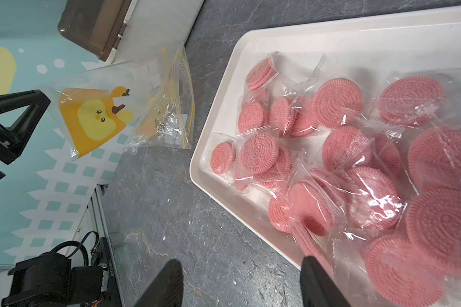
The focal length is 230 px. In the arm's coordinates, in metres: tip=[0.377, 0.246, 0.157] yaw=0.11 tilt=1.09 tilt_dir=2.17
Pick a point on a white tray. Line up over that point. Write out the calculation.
White tray: pixel (443, 36)
Spot straight below the gripper: (348, 270)
Gap right in the image: about 0.107 m
Gap up in the image: about 0.164 m
Image right, in the arm's axes = (cos(yaw), sin(yaw)) = (cos(0.11), sin(0.11)) = (0.994, 0.110)
Image up, in the arm's axes = (-sin(yaw), cos(yaw)) = (-0.110, 0.994)
Move = gap right * image right + gap up * image up = 0.107 * (0.994, 0.110) + 0.164 * (-0.110, 0.994) = (0.088, 0.175) m
New position = tip + move = (0.377, 0.246) + (0.088, 0.175) = (0.465, 0.421) m
Length of the move = sqrt(0.088^2 + 0.175^2) = 0.196 m
Lined up before the move (within 0.02 m)? 0.196 >= 0.02, so no
